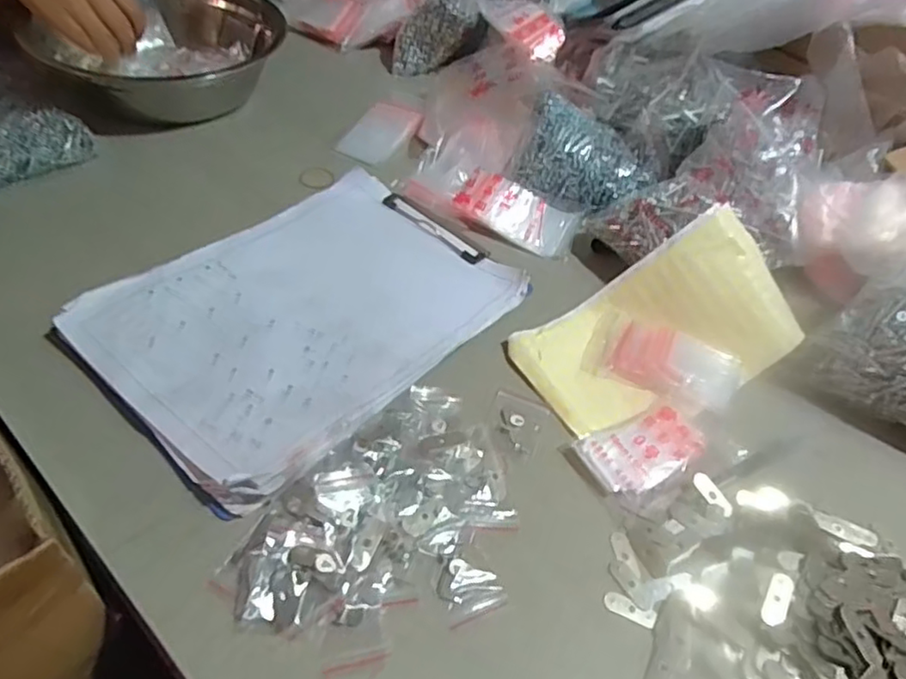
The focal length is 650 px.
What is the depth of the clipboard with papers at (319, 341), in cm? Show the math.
Edges: (136, 427), (414, 207)
Physical size ~ 27.5 cm
Apparent size = sqrt((414 - 136)**2 + (427 - 207)**2) = 355 px
Distance = focal length * physical size / apparent size = 650 * 27.5 / 355 = 50.4 cm
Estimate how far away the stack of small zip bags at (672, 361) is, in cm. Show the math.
Edges: (591, 336), (741, 385)
Physical size ~ 12.3 cm
Apparent size = sqrt((741 - 591)**2 + (385 - 336)**2) = 158 px
Distance = focal length * physical size / apparent size = 650 * 12.3 / 158 = 50.6 cm
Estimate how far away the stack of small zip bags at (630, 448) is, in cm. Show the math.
Edges: (593, 478), (700, 430)
Physical size ~ 8.1 cm
Apparent size = sqrt((700 - 593)**2 + (478 - 430)**2) = 117 px
Distance = focal length * physical size / apparent size = 650 * 8.1 / 117 = 45.0 cm
